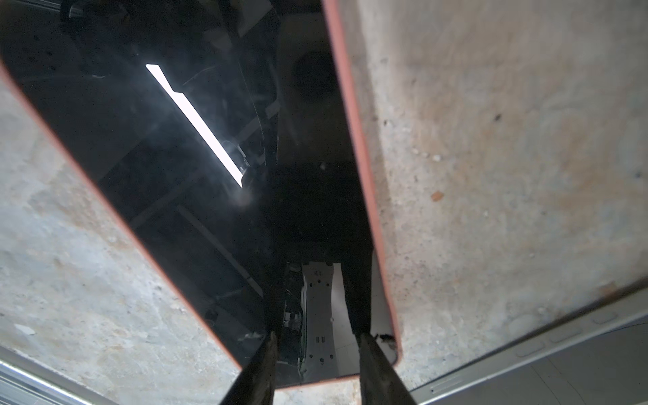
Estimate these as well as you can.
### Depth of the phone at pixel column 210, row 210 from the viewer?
approx. 7.6 centimeters

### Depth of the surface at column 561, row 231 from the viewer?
approx. 7.9 centimeters

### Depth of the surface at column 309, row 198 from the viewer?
approx. 7.4 centimeters

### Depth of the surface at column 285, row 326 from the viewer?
approx. 9.8 centimeters

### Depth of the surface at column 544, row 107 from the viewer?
approx. 6.1 centimeters

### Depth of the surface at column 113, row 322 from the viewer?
approx. 10.7 centimeters

